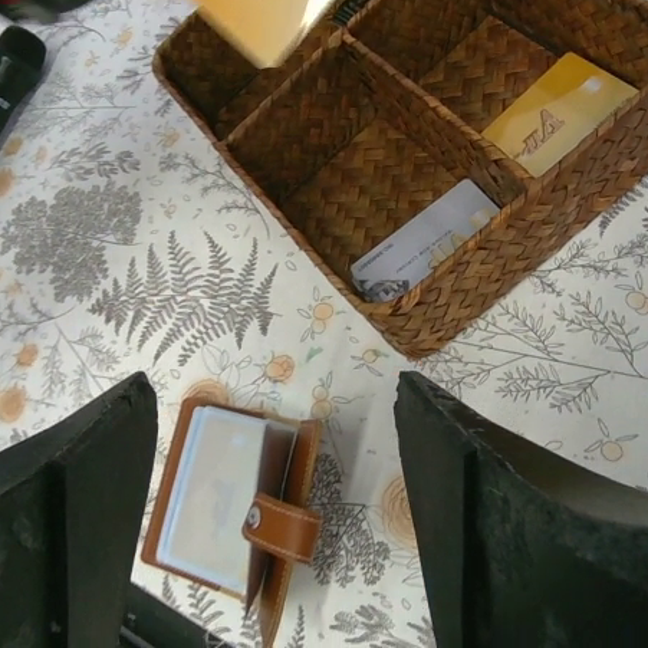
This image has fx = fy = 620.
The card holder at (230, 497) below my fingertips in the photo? Yes.
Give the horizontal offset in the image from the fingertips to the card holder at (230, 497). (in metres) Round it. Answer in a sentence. For the fingers to line up with the card holder at (230, 497), the hand should shift 0.03 metres to the left.
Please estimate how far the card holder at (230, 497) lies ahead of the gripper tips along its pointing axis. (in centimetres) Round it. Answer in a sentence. Depth-wise, along the approach, the card holder at (230, 497) lies in front of the fingers by 7 centimetres.
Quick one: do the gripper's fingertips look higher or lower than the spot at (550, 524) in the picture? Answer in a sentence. In the picture, the gripper's fingertips appear higher than the spot at (550, 524).
